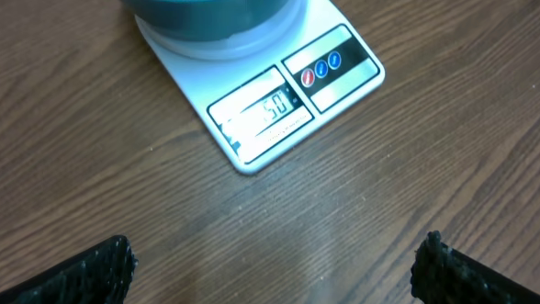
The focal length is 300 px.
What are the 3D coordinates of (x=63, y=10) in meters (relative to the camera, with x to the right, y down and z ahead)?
(-0.195, -0.134, 0.283)

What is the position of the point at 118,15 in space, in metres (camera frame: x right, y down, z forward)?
(-0.143, -0.129, 0.282)

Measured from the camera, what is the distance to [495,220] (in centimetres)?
23.2

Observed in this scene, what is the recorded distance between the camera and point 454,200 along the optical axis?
0.236 metres

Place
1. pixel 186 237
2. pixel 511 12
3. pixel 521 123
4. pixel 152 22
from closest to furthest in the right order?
pixel 152 22 < pixel 186 237 < pixel 521 123 < pixel 511 12

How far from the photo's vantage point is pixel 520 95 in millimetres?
262

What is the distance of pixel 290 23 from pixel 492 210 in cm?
22.6

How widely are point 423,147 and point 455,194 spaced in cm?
4.5

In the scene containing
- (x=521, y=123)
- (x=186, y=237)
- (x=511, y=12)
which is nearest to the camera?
(x=186, y=237)

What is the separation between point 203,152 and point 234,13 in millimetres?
111

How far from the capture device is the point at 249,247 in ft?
0.741

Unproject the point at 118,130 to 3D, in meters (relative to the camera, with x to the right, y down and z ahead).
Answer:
(-0.126, -0.018, 0.250)

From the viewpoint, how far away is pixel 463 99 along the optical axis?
0.261m

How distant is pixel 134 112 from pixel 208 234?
0.121 metres

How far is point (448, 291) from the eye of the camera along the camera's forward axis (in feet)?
0.262

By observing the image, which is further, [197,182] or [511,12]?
[511,12]

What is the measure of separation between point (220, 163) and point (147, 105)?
0.083 m

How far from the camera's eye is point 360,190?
0.238m

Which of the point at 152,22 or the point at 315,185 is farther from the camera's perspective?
the point at 315,185

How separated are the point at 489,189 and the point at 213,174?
0.746 feet

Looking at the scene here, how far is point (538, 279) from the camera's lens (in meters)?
0.220

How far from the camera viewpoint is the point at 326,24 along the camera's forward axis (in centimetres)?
25.5

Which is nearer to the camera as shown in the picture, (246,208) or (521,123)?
(246,208)
